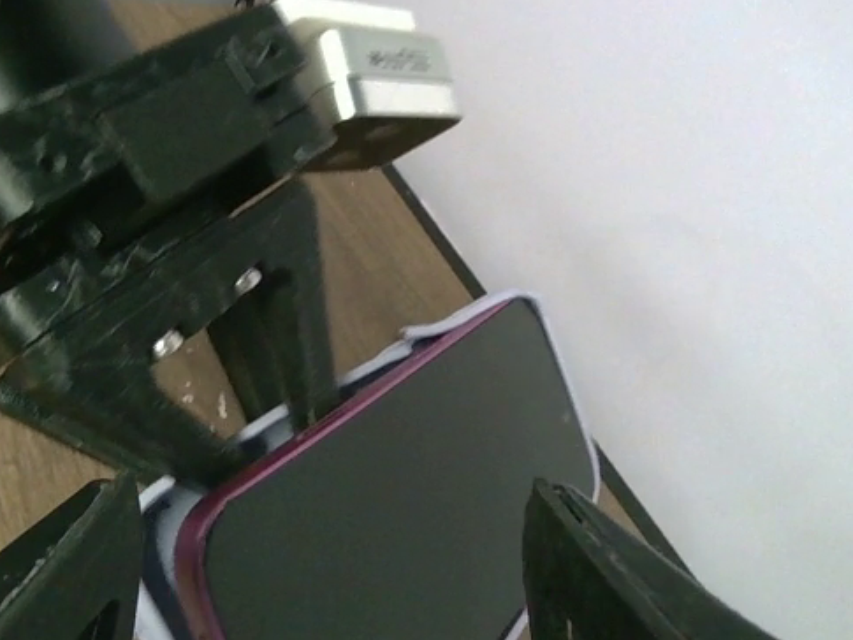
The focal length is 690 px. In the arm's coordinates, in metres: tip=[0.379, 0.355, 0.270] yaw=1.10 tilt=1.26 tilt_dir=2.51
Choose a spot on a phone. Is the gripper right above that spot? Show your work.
Phone: at (352, 567)
Where the gripper would land: (271, 594)
Gap right in the picture ≈ 0.018 m
Gap up in the picture ≈ 0.010 m
Picture right, in the arm's axes = (cos(yaw), sin(yaw)) = (cos(1.10), sin(1.10)) = (0.454, 0.891)
Picture up, in the arm's axes = (-sin(yaw), cos(yaw)) = (-0.891, 0.454)
Move = gap right × picture right + gap up × picture up = 0.018 × (0.454, 0.891) + 0.010 × (-0.891, 0.454) = (-0.001, 0.021) m
New position = tip + move = (0.379, 0.355) + (-0.001, 0.021) = (0.378, 0.376) m
Distance to move = √((-0.001)² + 0.021²) = 0.021 m
Lined up (within 0.02 m)? 0.021 ≥ 0.02, so no
